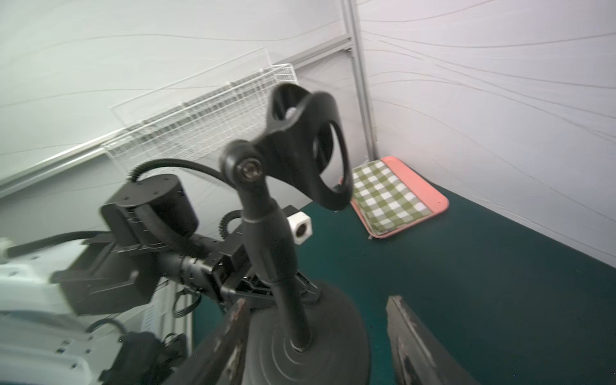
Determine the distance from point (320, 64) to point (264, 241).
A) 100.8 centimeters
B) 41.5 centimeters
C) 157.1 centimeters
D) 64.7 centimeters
D) 64.7 centimeters
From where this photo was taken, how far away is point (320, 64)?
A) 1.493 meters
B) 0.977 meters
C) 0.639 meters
C) 0.639 meters
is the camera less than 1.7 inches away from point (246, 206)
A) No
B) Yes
A) No
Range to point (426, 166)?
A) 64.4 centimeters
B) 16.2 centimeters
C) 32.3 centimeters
A) 64.4 centimeters
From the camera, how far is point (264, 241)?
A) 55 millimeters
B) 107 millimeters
B) 107 millimeters
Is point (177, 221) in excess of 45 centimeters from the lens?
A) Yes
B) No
B) No
